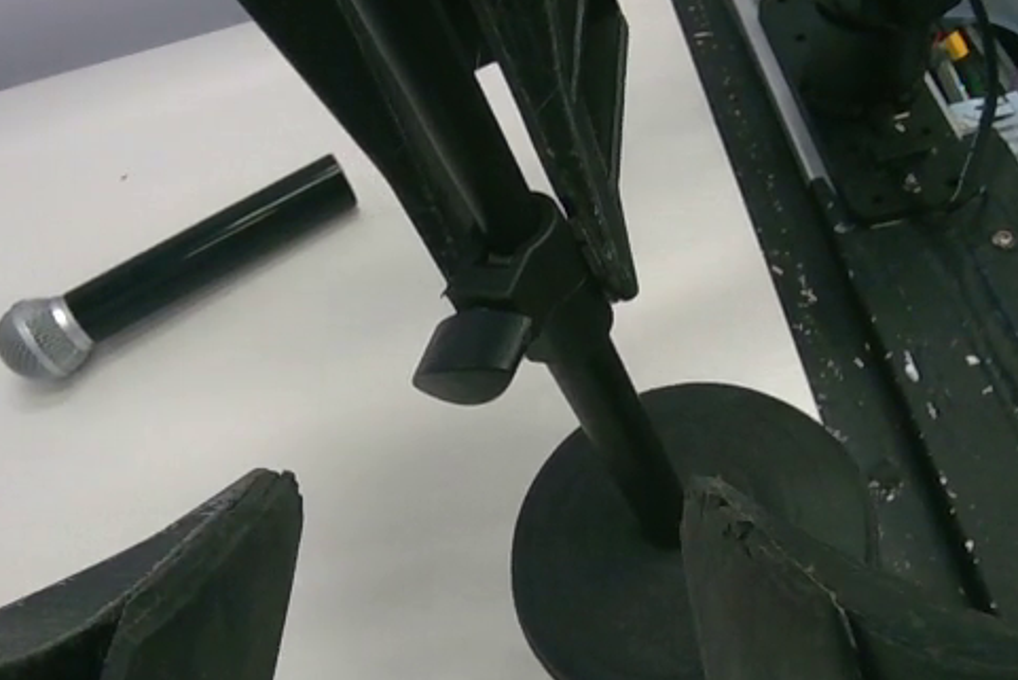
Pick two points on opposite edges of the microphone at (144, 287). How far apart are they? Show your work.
Real size ≈ 22.7 cm
Edge pixels: (3, 359), (348, 186)
Size in the image = √((348 − 3)² + (359 − 186)²) = 386 px
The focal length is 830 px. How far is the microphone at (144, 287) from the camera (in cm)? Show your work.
Depth = focal length × real size ÷ size in the image = 830 × 22.7 ÷ 386 = 48.8 cm
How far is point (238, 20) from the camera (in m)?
0.744
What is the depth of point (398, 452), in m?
0.441
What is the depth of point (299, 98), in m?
0.609
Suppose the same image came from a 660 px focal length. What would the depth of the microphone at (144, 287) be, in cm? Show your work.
Depth = focal length × real size ÷ size in the image = 660 × 22.7 ÷ 386 = 38.8 cm
